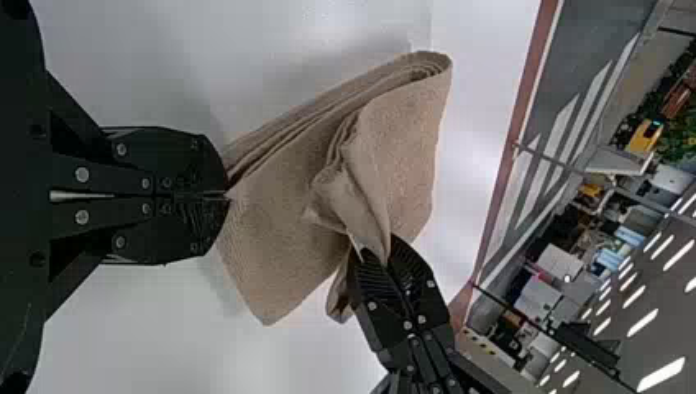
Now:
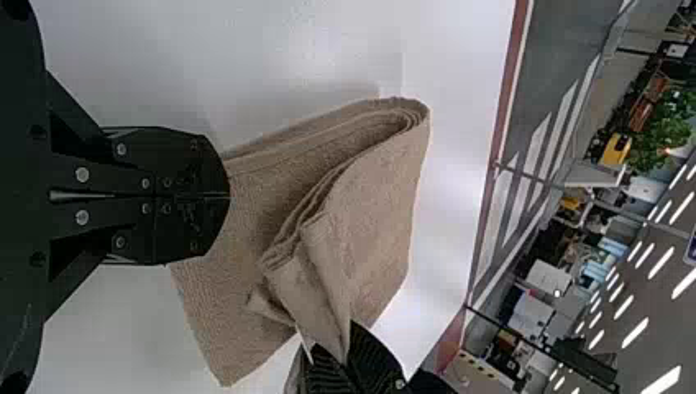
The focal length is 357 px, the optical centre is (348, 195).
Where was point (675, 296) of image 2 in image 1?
[689, 289]
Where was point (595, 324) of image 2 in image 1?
[602, 311]
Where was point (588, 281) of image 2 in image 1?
[600, 269]
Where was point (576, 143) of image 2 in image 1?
[603, 127]
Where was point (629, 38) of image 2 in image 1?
[673, 17]
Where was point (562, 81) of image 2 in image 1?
[595, 60]
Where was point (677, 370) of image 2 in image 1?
[680, 361]
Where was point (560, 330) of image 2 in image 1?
[566, 315]
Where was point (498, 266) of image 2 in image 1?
[509, 248]
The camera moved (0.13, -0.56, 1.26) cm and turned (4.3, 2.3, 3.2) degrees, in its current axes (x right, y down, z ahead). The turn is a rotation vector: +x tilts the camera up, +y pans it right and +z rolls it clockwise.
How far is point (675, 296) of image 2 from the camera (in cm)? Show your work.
In image 1: (689, 289)
Lens distortion: small
Without the rotation = (689, 289) rotated by (-4.3, -2.3, -3.2) degrees = (674, 296)
Shift in x = 674 - 675 = -1 px, too small to triangulate
Depth by eye ~ 603.4 cm
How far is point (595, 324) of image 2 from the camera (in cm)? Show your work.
In image 1: (602, 311)
Lens distortion: small
Without the rotation = (602, 311) rotated by (-4.3, -2.3, -3.2) degrees = (594, 324)
Shift in x = 594 - 595 = -1 px, too small to triangulate
Depth by eye ~ 810.2 cm
